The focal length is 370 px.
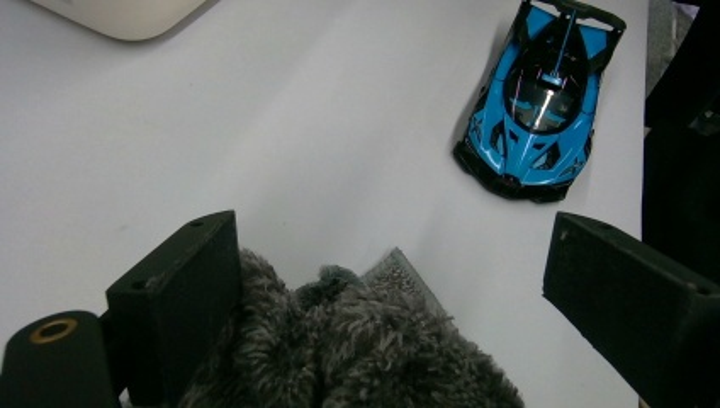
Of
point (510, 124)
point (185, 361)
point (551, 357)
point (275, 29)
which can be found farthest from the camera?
point (275, 29)

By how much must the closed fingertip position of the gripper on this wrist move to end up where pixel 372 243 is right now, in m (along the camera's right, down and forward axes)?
(-0.003, 0.013, 0.078)

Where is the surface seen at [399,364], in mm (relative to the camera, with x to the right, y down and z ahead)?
(8, 34, 77)

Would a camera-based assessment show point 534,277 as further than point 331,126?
No

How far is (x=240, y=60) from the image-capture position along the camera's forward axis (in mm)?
247

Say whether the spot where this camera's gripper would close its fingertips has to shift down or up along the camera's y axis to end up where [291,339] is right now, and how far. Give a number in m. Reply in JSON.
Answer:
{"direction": "down", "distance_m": 0.023}

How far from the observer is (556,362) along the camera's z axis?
0.555ft

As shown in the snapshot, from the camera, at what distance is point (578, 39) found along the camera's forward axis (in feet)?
0.766

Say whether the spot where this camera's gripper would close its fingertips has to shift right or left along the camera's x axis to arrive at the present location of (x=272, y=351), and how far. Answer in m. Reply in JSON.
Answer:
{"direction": "left", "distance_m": 0.029}

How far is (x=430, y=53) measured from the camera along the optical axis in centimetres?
26.3

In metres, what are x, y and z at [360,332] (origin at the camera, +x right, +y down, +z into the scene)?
(0.000, 0.028, 0.080)

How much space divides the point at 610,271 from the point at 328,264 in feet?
0.420

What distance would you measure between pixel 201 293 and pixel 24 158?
8.16 inches

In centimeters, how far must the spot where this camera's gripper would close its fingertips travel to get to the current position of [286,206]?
9.8

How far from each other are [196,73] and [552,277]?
9.31 inches

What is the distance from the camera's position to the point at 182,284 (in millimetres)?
65

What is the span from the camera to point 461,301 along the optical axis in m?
0.180

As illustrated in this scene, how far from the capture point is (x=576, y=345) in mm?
173

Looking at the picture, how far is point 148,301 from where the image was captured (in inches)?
2.21

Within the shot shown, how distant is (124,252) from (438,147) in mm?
179

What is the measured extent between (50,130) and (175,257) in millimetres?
213

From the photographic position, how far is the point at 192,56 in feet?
0.806

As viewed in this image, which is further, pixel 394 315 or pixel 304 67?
pixel 304 67

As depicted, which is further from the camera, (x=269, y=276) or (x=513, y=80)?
(x=513, y=80)

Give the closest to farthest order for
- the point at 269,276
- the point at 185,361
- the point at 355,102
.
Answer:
1. the point at 185,361
2. the point at 269,276
3. the point at 355,102

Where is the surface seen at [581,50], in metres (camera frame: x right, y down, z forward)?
(0.140, -0.097, 0.231)

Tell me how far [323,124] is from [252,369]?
170mm
